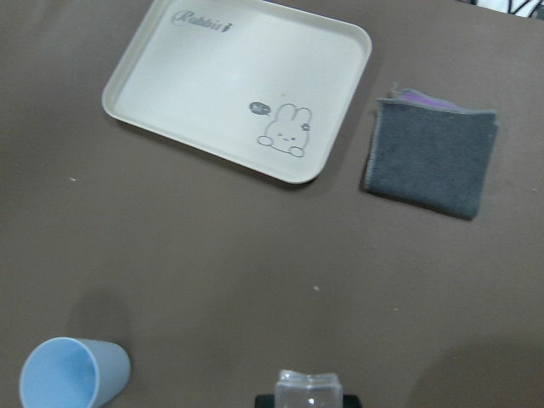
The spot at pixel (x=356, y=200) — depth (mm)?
444 millimeters
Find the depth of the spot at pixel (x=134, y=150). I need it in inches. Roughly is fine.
20 inches
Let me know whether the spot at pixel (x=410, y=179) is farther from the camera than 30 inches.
Nope
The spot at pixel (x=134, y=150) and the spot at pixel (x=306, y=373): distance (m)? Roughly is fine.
0.34 meters
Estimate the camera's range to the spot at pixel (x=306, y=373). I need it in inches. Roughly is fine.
16 inches
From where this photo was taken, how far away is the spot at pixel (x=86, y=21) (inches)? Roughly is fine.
23 inches
